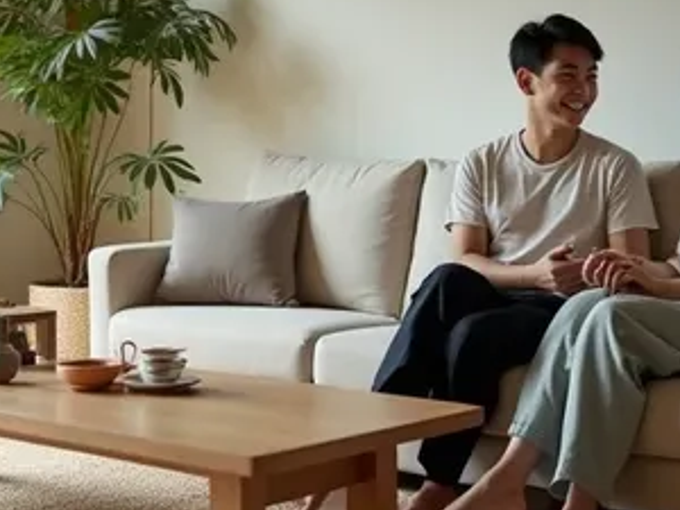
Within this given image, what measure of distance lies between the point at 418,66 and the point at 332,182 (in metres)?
0.50

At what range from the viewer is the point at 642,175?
3.98 m

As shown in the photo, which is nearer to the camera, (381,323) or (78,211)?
(381,323)

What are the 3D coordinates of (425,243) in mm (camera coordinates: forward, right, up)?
(4537, 240, 33)

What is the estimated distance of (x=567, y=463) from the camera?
3.35m

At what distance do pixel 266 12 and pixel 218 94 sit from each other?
36 cm

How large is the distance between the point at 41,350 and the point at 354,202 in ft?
3.42

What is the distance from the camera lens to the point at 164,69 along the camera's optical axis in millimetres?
5413

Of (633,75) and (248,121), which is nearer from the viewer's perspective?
(633,75)

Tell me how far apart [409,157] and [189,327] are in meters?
1.04

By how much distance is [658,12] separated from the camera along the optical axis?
443 cm

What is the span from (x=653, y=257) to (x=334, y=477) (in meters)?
1.29

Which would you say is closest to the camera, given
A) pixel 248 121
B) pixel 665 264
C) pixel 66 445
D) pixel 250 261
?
pixel 66 445

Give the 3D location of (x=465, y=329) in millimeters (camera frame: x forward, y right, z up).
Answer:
(3607, 281, -167)

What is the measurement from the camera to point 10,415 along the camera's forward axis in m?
3.13

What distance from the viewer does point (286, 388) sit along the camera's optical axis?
3.51m

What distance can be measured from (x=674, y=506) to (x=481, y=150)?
114 cm

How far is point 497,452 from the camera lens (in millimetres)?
3698

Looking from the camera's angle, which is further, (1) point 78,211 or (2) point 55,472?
(1) point 78,211

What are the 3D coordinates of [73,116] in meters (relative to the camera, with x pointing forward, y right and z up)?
(5.36, -0.90, 0.47)

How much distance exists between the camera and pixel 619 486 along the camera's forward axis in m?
3.45

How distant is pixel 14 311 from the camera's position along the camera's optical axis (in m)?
3.90

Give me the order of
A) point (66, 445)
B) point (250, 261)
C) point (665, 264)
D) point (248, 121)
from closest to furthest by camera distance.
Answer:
point (66, 445)
point (665, 264)
point (250, 261)
point (248, 121)
